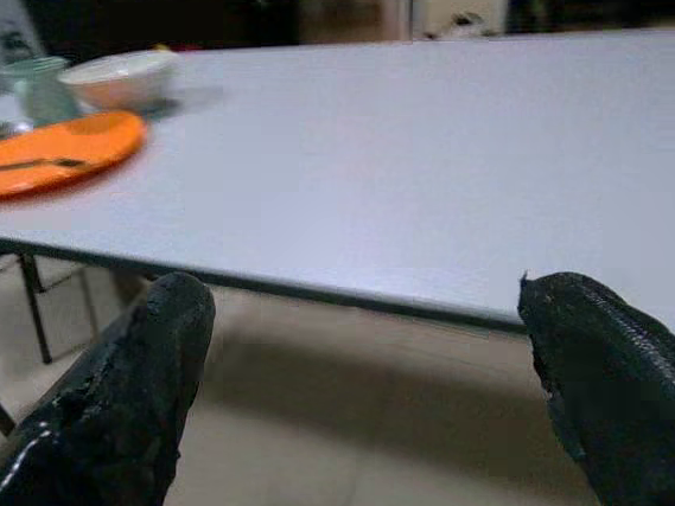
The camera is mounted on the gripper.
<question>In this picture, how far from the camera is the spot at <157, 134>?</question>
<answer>610 mm</answer>
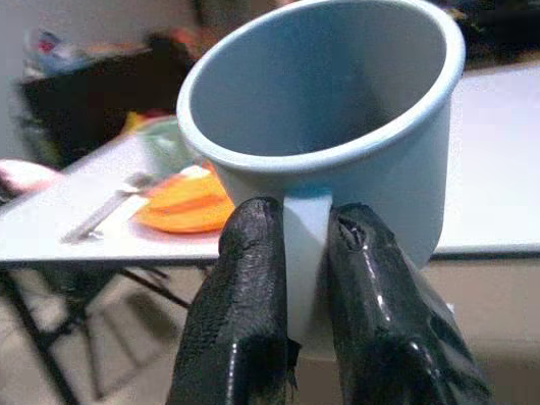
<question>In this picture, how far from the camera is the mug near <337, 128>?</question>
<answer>161 mm</answer>
